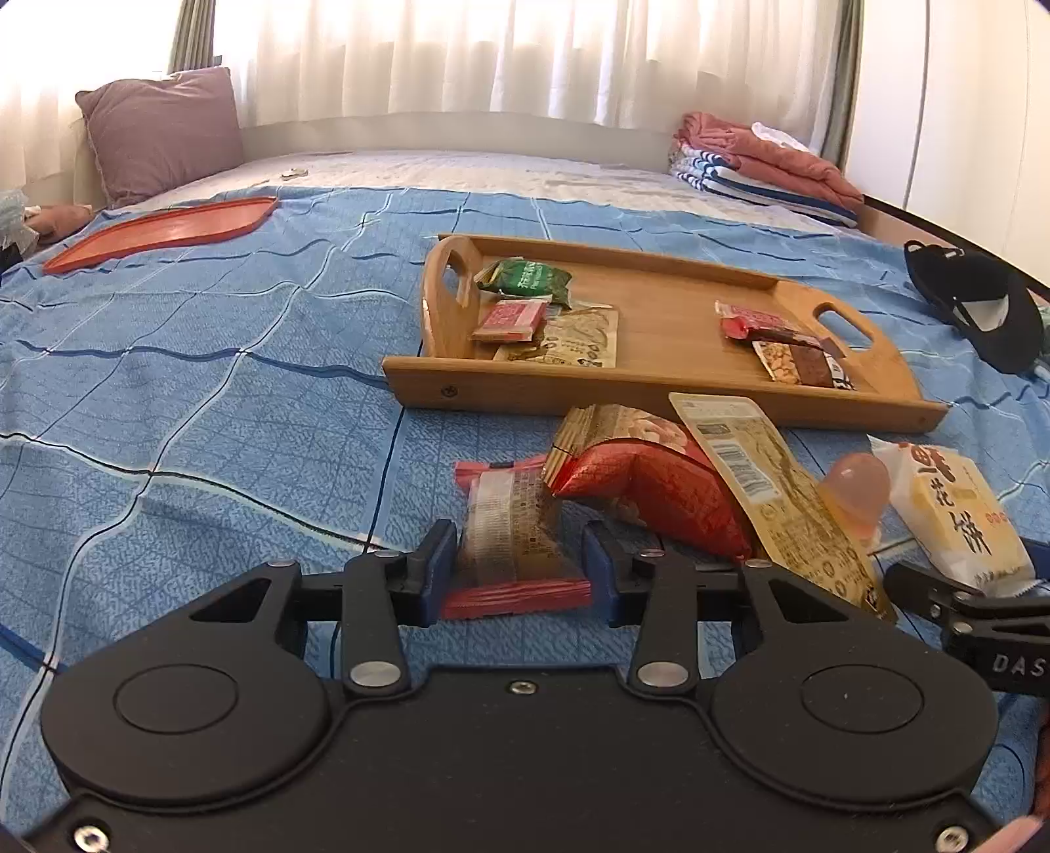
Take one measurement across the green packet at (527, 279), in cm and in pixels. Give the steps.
Real size ≈ 6.4 cm
Edges: (480, 271), (568, 286)
Apparent size = √((568 − 480)² + (286 − 271)²) = 89 px
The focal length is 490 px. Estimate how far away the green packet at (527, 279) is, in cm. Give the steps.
Depth = focal length × real size ÷ apparent size = 490 × 6.4 ÷ 89 = 35.2 cm
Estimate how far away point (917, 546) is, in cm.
17.1
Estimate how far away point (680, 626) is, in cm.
7.2
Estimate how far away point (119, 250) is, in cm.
43.1
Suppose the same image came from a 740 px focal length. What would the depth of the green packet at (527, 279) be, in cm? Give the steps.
Depth = focal length × real size ÷ apparent size = 740 × 6.4 ÷ 89 = 53.2 cm
